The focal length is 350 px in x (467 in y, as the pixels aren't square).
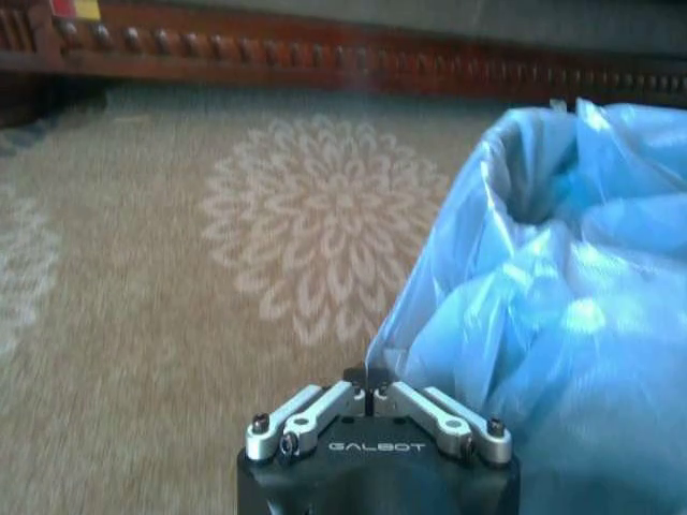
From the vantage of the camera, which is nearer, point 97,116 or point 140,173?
point 140,173

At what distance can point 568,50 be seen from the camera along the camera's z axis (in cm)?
74.1

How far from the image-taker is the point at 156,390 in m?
0.35

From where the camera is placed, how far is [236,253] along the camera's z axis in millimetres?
477

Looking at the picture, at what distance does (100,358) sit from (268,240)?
22.3 cm

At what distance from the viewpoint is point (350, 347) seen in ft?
1.40

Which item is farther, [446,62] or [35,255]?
[446,62]

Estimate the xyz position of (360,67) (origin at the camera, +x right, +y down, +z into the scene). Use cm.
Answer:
(2.0, -25.9, 62.5)

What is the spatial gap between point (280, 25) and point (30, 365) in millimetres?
470

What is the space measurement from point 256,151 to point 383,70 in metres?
0.26

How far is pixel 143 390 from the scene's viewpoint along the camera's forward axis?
13.73 inches

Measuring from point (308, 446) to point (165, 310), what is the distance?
0.35 meters

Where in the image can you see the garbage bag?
(547, 310)

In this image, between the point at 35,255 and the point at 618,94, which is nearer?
the point at 35,255

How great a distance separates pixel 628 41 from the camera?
30.38 inches

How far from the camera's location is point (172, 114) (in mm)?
649

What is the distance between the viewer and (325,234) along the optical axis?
0.53 metres

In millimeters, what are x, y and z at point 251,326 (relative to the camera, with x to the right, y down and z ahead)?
(-115, 59, 415)
